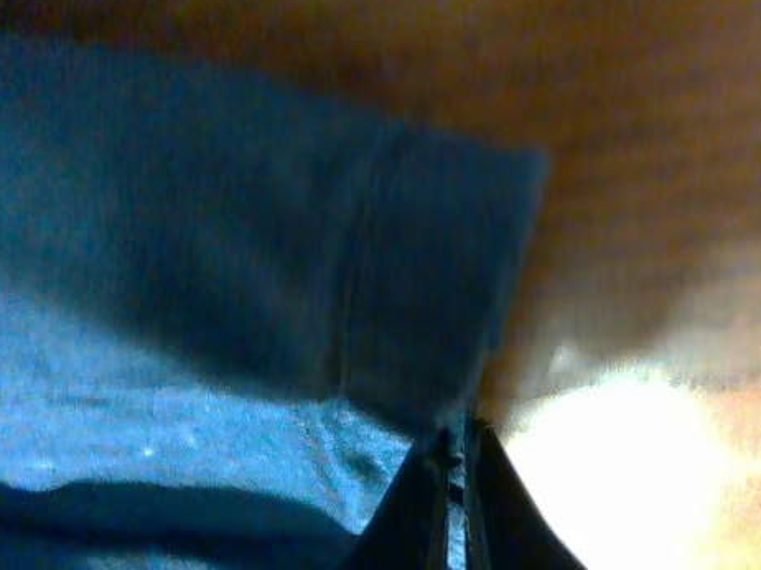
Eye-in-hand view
Query: what's the side-to-side gap from the fingers to the navy fabric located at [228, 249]
Result: Left 1.3 inches
Query: Estimate depth: the navy fabric.
Result: 3.2 inches
